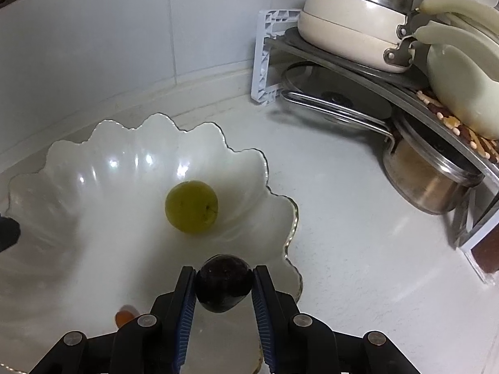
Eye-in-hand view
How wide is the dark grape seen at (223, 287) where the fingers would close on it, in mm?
29mm

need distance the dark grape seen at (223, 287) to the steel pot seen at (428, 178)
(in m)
0.293m

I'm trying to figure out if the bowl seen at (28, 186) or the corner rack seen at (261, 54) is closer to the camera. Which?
the bowl

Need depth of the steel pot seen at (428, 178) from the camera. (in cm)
23.4cm

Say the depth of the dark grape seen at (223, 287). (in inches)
4.1in

